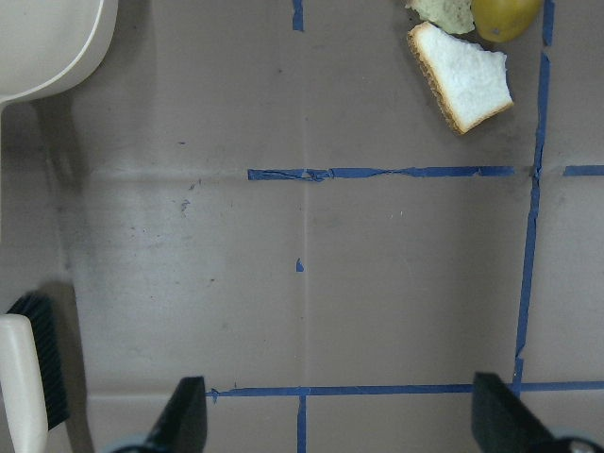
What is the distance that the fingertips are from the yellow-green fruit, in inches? 14 in
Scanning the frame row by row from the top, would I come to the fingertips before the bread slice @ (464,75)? No
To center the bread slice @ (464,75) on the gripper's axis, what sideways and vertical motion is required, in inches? Right 5 in, then up 7 in
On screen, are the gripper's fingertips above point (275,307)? No
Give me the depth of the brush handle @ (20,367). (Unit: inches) 16 in
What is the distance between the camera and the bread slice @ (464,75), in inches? 16 in
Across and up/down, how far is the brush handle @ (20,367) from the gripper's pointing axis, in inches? Left 11 in, then down 4 in
